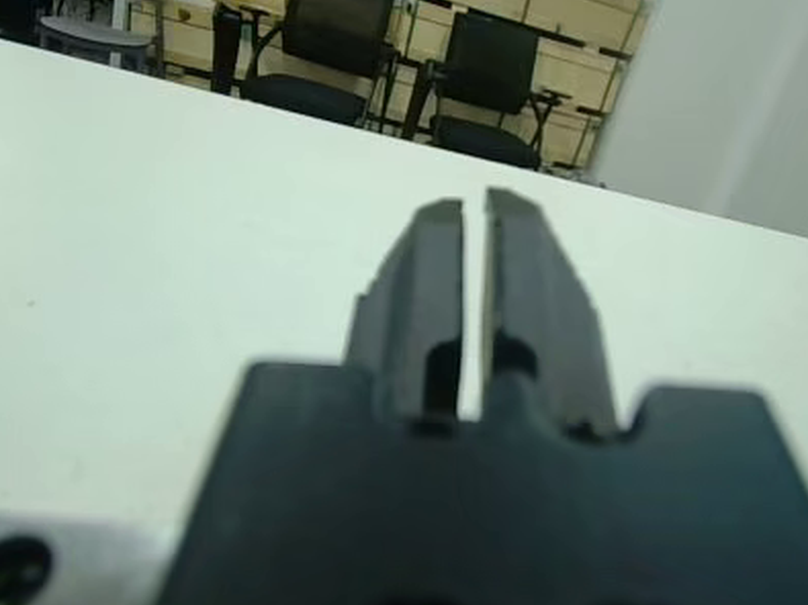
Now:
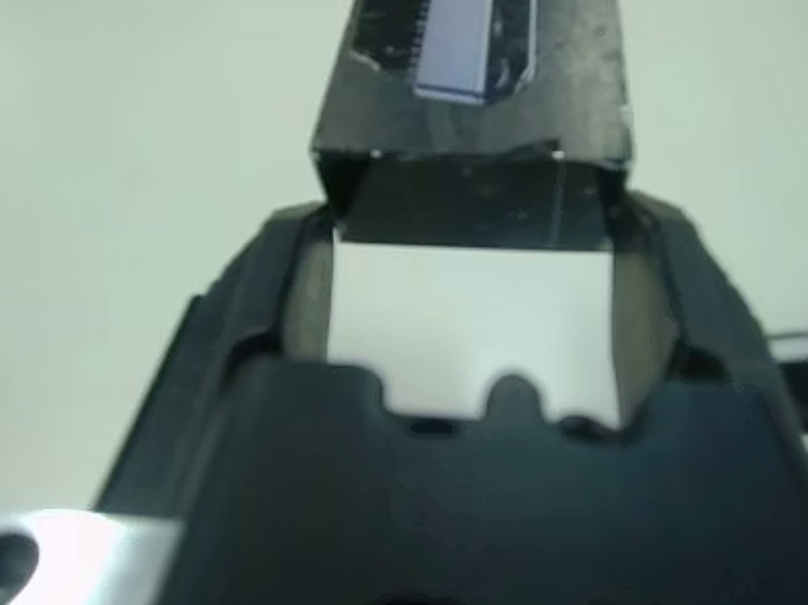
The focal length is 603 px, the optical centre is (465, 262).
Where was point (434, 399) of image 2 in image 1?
hidden
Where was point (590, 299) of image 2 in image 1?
hidden
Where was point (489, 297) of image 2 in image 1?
hidden
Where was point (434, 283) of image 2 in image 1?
hidden
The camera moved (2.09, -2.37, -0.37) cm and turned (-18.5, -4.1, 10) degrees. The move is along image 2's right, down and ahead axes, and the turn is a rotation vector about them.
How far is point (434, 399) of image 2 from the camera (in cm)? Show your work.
Same point in image 1: hidden, so can't triangulate
Depth by eye ≈ 22.6 cm
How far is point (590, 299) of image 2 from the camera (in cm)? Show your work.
Same point in image 1: hidden, so can't triangulate
Depth by eye ≈ 27.2 cm
